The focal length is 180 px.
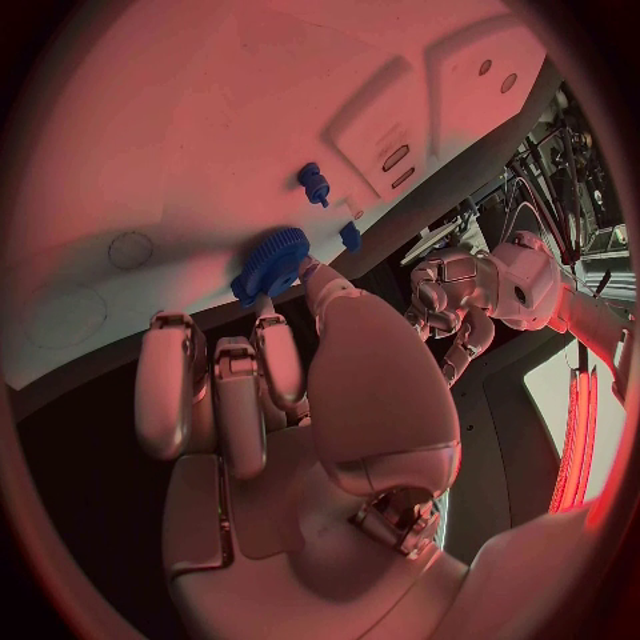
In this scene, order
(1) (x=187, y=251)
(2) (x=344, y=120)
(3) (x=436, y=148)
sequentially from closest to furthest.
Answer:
(2) (x=344, y=120), (1) (x=187, y=251), (3) (x=436, y=148)

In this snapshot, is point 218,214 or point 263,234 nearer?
point 218,214

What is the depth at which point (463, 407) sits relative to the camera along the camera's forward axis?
1715mm

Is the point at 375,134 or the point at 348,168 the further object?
the point at 348,168

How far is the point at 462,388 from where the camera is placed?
198.1cm

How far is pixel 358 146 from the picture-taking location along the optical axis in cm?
7.8

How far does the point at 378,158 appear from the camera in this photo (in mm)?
94

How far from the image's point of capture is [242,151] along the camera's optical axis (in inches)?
2.29

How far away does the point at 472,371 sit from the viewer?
6.757 feet

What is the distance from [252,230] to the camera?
0.359 ft

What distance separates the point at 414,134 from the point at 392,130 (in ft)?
0.084

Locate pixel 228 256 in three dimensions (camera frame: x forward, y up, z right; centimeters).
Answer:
(11.8, 3.7, -6.2)

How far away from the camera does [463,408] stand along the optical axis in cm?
170.2

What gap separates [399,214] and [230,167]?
265 millimetres

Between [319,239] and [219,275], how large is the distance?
10.4 centimetres

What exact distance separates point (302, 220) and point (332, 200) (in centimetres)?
2.8

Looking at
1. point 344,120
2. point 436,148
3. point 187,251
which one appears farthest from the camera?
point 436,148

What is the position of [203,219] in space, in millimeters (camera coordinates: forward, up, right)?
(76, 41, -57)

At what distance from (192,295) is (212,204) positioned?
8.0 centimetres

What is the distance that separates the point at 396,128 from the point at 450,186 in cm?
27.1

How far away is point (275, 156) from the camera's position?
0.231 ft

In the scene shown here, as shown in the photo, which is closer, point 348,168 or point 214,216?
point 214,216

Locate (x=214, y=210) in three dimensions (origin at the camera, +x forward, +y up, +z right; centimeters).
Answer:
(7.6, 4.5, -5.1)
